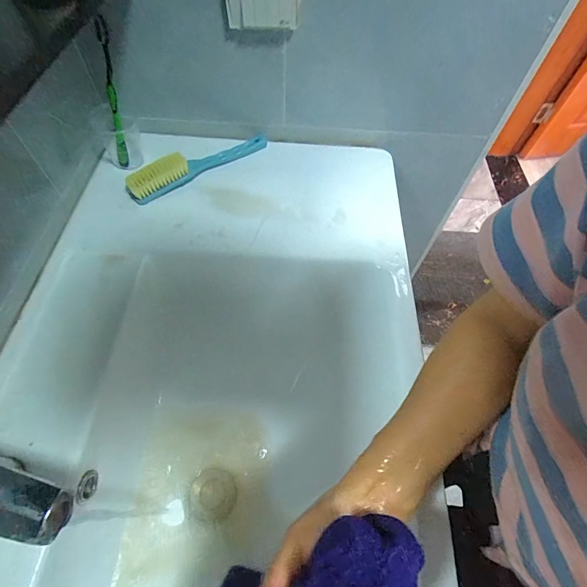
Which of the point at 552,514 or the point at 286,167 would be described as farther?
the point at 286,167

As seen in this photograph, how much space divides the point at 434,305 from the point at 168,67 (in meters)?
1.230

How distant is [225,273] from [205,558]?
1.167ft

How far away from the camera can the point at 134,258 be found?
0.459 meters

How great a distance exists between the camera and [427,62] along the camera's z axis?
50.8 centimetres

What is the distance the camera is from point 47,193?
16.99 inches

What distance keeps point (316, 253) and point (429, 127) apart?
307 millimetres

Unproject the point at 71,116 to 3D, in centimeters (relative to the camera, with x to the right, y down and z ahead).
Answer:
(-30.1, -24.0, 46.6)

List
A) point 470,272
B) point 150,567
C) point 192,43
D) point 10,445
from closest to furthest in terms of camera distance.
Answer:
point 10,445, point 150,567, point 192,43, point 470,272

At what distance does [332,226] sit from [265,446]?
1.069ft

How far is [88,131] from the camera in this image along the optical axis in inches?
19.57

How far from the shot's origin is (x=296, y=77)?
49.7 centimetres

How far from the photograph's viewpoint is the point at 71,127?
471 millimetres

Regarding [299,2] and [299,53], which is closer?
[299,2]

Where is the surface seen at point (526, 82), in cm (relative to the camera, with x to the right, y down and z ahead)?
(33.7, -30.7, 49.8)

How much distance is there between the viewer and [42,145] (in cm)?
42.5

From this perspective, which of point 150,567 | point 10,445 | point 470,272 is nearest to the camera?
point 10,445

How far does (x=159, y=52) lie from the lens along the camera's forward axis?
46.2cm

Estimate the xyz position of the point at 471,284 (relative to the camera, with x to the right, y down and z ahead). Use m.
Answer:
(0.736, -0.039, 1.419)

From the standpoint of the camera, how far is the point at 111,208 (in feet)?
1.597

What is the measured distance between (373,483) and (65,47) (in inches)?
22.58

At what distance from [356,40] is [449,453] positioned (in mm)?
518

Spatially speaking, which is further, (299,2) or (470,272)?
(470,272)
